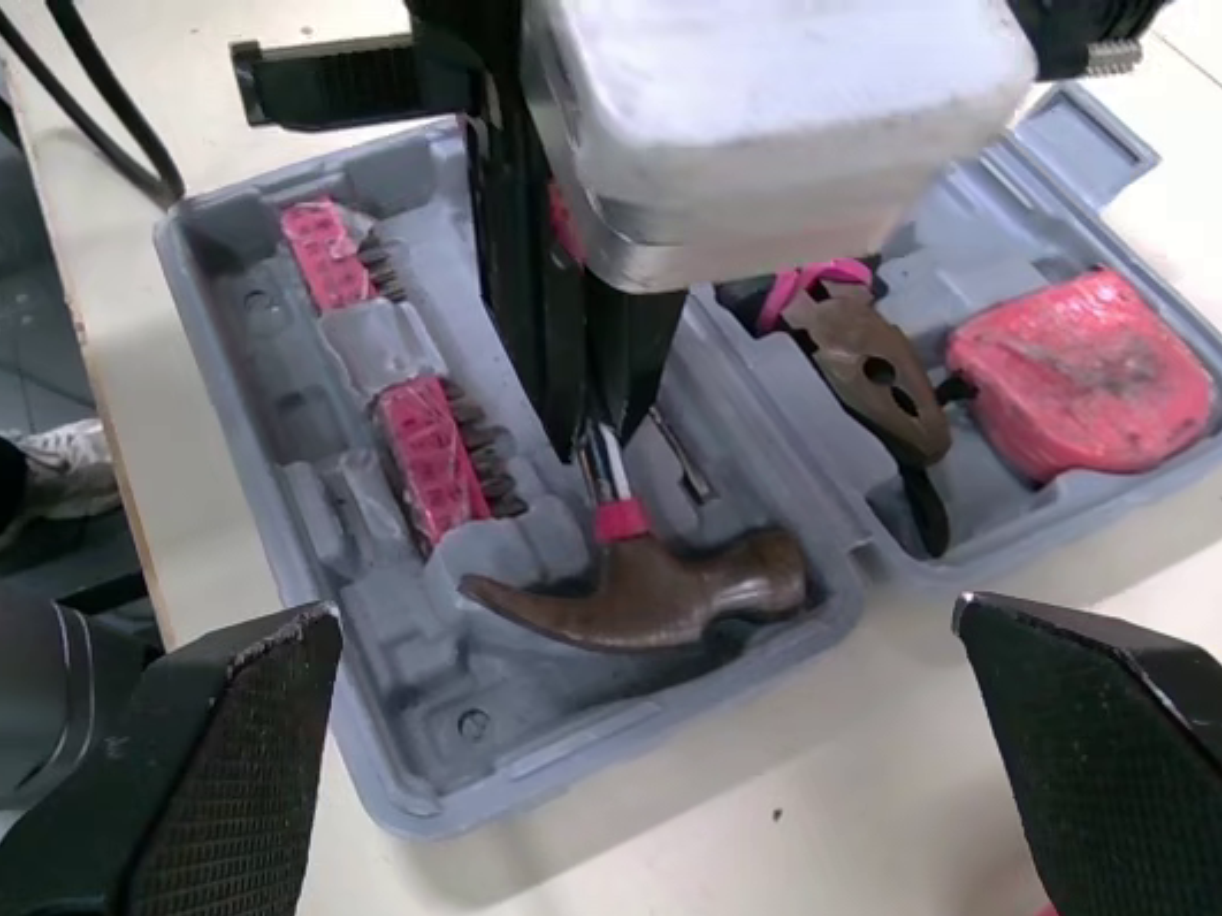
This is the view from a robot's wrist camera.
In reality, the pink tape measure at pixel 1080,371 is 5.8 cm wide.
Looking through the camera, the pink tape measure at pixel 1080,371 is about 22.9 cm away.
